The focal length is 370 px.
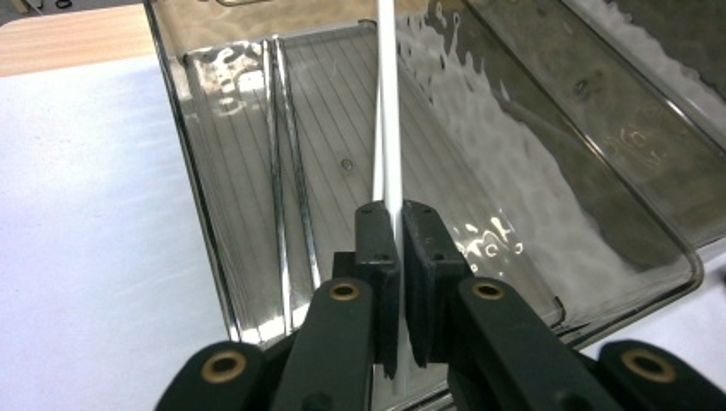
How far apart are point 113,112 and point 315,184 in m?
0.14

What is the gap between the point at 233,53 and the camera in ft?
0.86

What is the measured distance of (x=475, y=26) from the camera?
19.4cm

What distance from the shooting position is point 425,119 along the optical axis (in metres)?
0.25

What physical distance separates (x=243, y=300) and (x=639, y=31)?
37.1cm

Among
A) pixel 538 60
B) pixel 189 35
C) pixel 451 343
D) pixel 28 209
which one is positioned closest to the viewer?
pixel 451 343

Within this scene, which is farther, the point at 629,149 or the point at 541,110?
the point at 629,149

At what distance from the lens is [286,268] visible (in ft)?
0.62

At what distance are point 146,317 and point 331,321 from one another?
0.488ft

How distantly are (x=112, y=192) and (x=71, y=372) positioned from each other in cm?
9.0

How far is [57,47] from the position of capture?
0.28 m

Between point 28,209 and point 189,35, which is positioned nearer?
point 28,209

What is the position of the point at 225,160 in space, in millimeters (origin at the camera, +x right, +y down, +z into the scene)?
(-81, -27, 217)

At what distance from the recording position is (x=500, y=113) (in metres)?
0.20

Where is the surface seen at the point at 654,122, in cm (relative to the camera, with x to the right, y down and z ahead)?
(14.1, -4.0, 17.7)

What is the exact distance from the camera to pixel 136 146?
217 mm

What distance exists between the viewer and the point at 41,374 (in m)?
0.16
